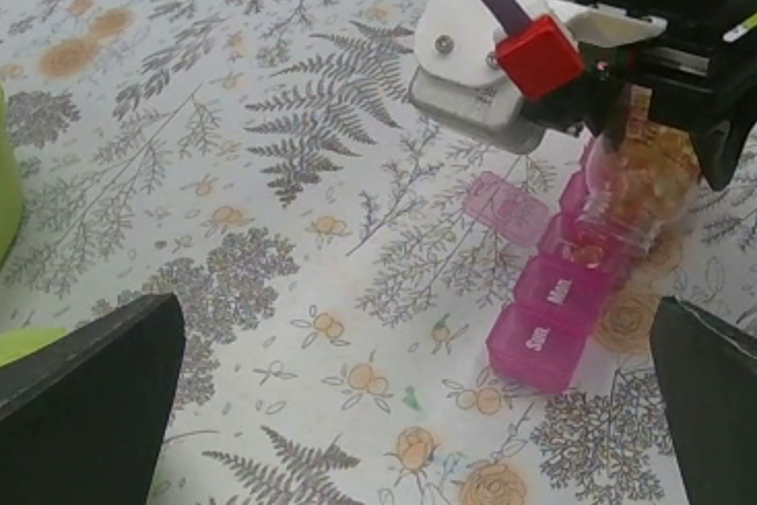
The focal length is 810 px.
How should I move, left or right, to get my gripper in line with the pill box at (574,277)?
right

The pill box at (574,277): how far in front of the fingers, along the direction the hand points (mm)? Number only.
136

